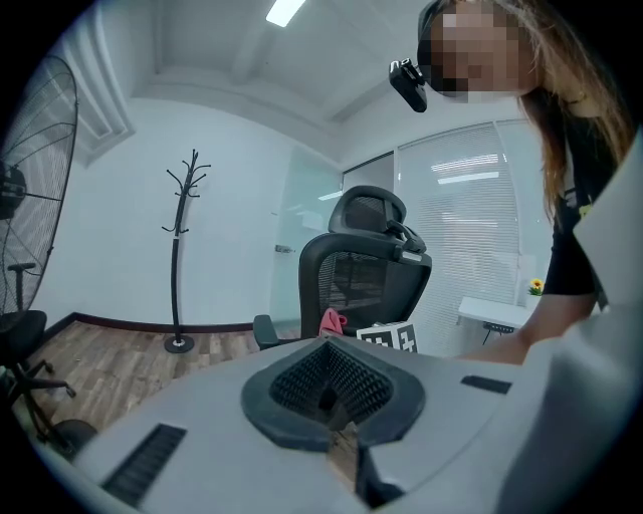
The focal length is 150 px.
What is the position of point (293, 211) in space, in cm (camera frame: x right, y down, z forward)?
(-36.4, -58.3, 178.0)

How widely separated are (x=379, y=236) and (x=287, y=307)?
1.663 meters

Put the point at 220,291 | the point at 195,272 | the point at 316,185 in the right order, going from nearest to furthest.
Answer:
the point at 195,272
the point at 220,291
the point at 316,185

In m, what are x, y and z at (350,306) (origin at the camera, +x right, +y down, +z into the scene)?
(0.069, 0.126, 0.386)

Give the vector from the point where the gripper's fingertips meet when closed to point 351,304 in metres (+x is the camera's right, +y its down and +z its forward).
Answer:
(0.064, 0.066, 0.275)

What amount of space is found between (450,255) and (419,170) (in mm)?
914

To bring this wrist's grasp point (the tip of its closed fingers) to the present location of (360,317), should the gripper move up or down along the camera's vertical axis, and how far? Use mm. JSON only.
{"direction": "down", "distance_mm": 120}

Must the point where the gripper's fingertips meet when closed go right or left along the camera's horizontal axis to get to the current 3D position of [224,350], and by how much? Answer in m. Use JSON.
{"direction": "left", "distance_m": 0.917}

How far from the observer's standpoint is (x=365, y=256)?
13.29 inches

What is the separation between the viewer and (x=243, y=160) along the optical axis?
138.8cm

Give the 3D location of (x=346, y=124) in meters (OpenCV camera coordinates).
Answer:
(0.395, -2.380, 2.155)

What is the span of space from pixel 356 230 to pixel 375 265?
106mm

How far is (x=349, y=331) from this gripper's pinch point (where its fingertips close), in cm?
25.9

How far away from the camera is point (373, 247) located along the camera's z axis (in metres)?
0.334

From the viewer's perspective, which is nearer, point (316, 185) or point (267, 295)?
point (267, 295)

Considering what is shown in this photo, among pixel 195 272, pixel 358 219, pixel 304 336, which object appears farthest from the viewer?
pixel 195 272

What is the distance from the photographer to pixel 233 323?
145.3 centimetres

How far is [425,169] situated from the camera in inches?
48.09

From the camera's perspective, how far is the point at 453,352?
2.976 ft

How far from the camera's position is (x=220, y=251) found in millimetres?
1356

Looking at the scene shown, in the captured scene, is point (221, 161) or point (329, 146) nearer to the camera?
point (221, 161)

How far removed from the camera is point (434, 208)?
1169 mm

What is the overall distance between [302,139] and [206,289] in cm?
224.3

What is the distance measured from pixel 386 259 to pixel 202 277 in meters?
1.641

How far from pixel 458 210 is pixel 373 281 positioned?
1.273m

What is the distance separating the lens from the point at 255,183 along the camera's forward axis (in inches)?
58.77
